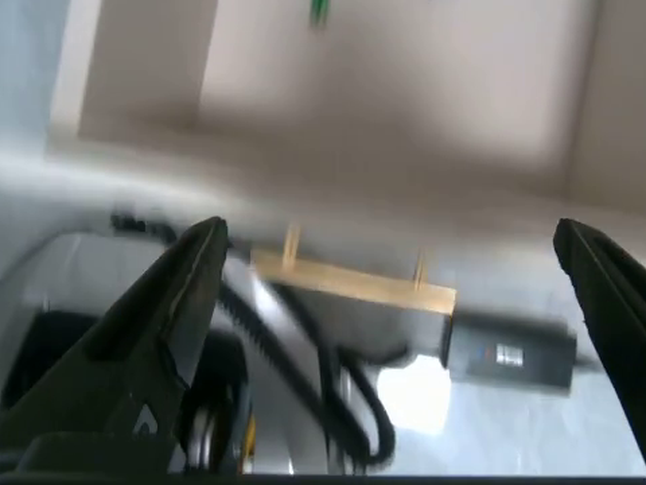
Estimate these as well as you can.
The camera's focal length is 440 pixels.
I'm trying to tell which is farther from the camera, the spot at pixel (311, 450) or the spot at pixel (517, 379).
A: the spot at pixel (311, 450)
B: the spot at pixel (517, 379)
B
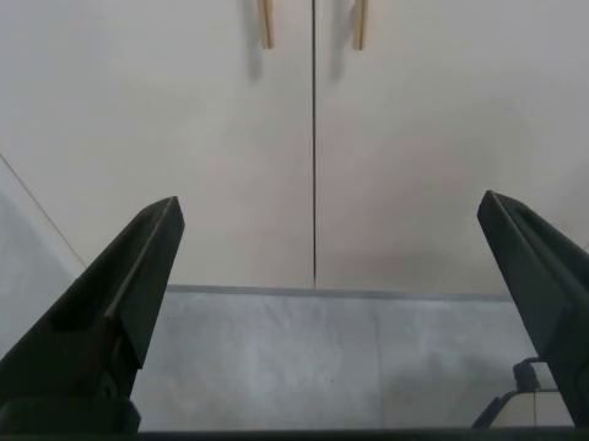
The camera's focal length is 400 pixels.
I'm trying to tell which is farther from the camera, the spot at pixel (220, 143) or the spot at pixel (461, 344).
A: the spot at pixel (461, 344)
B: the spot at pixel (220, 143)
A
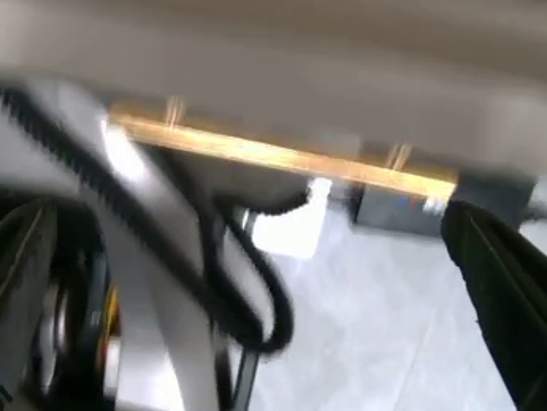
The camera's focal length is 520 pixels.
I'm trying to tell which is farther from the camera, the spot at pixel (405, 213) or the spot at pixel (181, 240).
A: the spot at pixel (181, 240)
B: the spot at pixel (405, 213)
B
